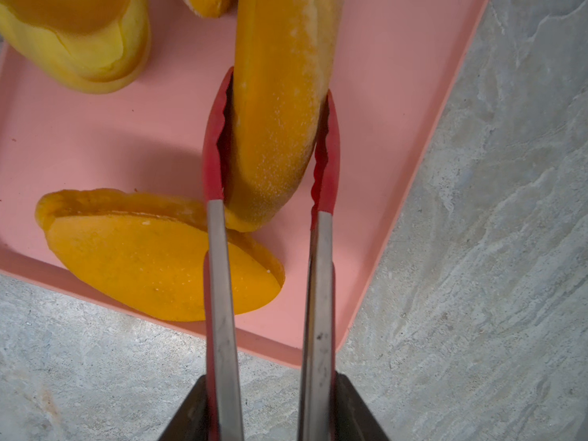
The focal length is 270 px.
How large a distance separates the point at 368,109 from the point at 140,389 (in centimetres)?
26.4

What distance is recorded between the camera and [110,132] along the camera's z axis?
0.170 meters

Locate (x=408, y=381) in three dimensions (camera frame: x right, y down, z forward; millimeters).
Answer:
(104, 139, 247)

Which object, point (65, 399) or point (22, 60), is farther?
point (65, 399)

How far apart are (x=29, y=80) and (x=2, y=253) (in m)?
0.103

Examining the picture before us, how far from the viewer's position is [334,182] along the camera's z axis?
106mm

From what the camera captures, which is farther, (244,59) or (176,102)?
(176,102)

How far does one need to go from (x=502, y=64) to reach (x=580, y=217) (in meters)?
0.156

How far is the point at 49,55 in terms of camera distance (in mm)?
113

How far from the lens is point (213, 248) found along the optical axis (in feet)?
0.280

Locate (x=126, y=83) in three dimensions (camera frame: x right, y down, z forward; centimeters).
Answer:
(-8.9, -6.7, 13.9)

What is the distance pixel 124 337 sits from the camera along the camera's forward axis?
0.183m

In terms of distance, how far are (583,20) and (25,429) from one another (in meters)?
0.532

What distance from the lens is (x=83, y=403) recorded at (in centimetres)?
17.9

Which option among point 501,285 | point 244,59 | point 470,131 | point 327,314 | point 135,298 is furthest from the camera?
point 501,285

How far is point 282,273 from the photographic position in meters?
0.181

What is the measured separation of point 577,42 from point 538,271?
0.606 ft

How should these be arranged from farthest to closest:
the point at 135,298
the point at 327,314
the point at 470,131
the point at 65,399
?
the point at 470,131 → the point at 65,399 → the point at 135,298 → the point at 327,314

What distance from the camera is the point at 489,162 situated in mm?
247

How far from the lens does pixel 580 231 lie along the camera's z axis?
0.279 m

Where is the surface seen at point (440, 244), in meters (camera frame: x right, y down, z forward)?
(0.125, 0.021, 0.243)

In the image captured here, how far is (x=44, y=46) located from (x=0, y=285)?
152 millimetres

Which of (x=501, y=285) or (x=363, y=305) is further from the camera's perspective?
(x=501, y=285)
